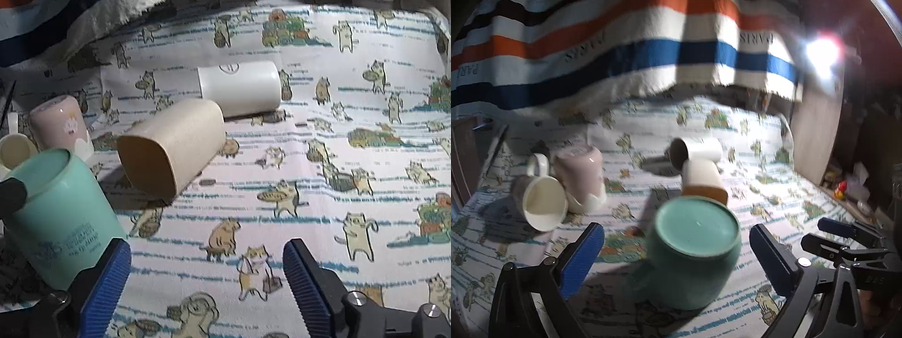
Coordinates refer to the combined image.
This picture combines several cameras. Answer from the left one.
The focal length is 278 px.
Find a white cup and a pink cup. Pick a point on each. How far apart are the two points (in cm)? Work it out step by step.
White cup: pixel (239, 87), depth ≈ 35.8 cm
Pink cup: pixel (63, 128), depth ≈ 33.5 cm
Offset across the image ≈ 24.3 cm
Depth offset = 35.8 − 33.5 = 2.3 cm
Total distance = √(offset across the image² + depth offset²) = √(24.3² + 2.3²) = 24.4 cm
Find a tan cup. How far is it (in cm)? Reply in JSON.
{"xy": [172, 146], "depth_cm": 23.8}
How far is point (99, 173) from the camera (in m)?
0.336
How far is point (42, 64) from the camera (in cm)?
43.3
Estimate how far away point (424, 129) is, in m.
0.319
